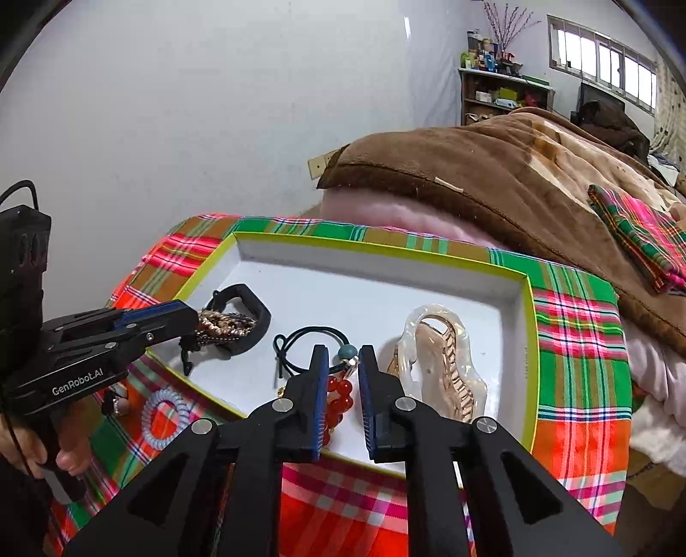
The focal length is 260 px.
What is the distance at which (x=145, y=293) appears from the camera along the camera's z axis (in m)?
0.26

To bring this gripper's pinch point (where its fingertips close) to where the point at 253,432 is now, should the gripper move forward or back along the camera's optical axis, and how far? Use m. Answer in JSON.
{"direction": "back", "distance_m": 0.064}

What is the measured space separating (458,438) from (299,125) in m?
1.08

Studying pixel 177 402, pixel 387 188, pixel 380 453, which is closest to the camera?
pixel 380 453

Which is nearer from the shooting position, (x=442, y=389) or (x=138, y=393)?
(x=442, y=389)

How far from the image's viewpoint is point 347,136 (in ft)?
3.50

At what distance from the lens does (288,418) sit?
0.07 metres

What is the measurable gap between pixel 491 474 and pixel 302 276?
217mm

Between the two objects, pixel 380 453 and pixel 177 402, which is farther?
pixel 177 402

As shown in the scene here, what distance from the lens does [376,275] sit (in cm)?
22.4

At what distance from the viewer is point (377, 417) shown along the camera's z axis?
0.07 m

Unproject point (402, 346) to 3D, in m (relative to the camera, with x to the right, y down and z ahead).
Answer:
(0.034, 0.032, 0.141)

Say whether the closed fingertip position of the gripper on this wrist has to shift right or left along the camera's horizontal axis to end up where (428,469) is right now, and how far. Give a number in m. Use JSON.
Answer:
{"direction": "right", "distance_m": 0.020}

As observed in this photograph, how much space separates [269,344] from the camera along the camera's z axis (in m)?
0.20

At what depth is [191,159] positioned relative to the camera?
673 mm

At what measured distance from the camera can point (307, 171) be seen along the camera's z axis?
102.5cm

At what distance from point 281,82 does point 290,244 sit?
87.4cm

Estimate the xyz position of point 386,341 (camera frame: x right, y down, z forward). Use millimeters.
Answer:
(33, 38, 183)

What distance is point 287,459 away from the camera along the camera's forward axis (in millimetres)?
65

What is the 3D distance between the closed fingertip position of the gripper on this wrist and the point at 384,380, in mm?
38

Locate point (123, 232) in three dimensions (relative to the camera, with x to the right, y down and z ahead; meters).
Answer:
(-0.683, -0.176, 0.606)

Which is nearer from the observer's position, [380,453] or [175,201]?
[380,453]

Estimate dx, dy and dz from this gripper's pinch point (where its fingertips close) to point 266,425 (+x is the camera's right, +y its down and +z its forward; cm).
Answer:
(-2.3, 0.3, -6.2)

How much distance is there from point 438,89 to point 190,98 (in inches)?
59.64

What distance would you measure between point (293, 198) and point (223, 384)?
3.237 feet

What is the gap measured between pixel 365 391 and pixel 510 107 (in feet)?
7.08

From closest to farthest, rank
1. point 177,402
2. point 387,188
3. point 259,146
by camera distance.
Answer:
1. point 177,402
2. point 387,188
3. point 259,146
